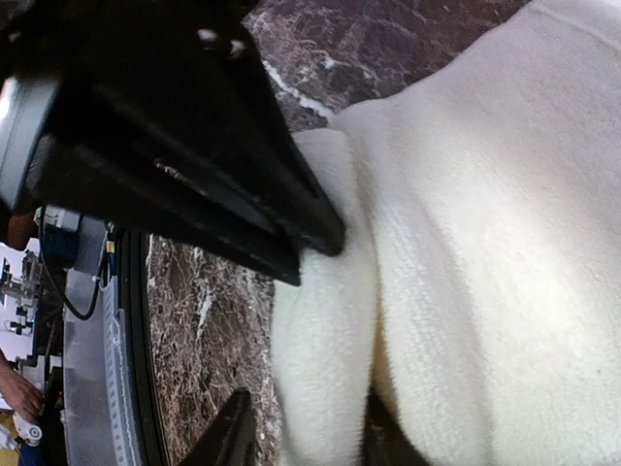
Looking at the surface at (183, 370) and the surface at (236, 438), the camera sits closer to the surface at (236, 438).
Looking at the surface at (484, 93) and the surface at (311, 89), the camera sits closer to the surface at (484, 93).
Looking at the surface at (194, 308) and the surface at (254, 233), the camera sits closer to the surface at (254, 233).
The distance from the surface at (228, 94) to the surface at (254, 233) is 34 mm.
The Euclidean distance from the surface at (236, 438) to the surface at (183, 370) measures 131 mm.
